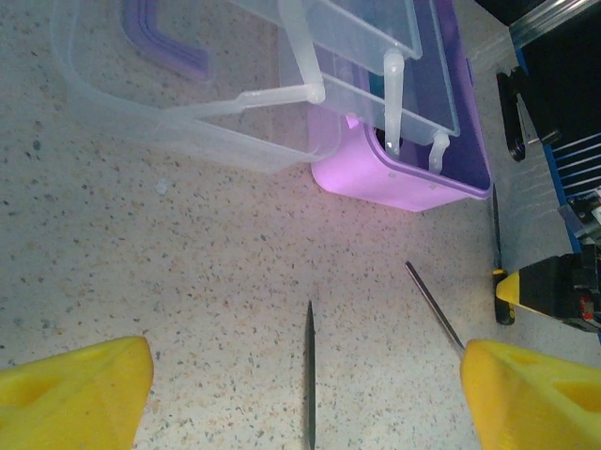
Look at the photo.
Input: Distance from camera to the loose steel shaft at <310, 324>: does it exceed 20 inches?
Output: nope
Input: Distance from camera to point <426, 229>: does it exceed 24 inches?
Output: nope
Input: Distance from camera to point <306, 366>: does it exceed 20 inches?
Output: nope
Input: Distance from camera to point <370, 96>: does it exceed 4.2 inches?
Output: yep
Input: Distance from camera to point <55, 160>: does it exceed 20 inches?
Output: nope
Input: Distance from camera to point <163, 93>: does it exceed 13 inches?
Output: nope
